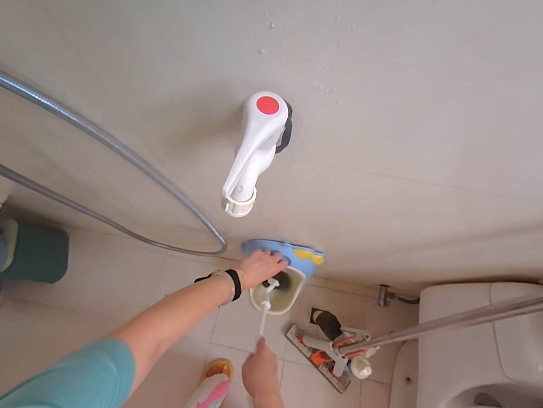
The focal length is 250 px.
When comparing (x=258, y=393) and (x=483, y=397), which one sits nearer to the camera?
(x=258, y=393)

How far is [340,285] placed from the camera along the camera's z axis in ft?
3.171

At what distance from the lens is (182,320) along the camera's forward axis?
0.347 m

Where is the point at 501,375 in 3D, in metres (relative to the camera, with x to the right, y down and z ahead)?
(0.435, 0.324, 0.464)

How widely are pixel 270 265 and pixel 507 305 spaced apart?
0.394 metres

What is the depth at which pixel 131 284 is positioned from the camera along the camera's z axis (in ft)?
3.439

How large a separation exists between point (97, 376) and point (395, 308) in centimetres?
93.0

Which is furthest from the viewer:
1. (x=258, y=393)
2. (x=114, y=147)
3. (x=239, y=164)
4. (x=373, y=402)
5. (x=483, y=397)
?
(x=373, y=402)

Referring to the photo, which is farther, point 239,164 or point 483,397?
point 483,397

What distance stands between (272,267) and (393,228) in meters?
0.271

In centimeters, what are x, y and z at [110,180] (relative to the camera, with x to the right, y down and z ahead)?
(-33.6, -4.9, 51.2)

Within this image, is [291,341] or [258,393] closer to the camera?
[258,393]

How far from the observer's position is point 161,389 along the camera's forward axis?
86.9 centimetres

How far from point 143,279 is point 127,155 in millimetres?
899

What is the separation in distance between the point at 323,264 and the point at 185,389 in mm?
675

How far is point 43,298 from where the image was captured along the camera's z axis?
991 mm

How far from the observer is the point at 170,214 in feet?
2.181

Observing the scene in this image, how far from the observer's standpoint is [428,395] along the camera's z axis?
0.615 meters

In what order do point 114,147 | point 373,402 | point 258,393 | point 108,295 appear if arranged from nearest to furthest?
point 114,147 < point 258,393 < point 373,402 < point 108,295

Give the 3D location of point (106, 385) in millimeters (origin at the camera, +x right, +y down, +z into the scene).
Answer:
(-161, 177, 240)

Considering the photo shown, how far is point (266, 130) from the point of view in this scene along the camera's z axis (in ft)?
0.472

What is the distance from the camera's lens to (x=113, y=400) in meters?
0.244

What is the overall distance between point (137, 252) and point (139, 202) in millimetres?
568
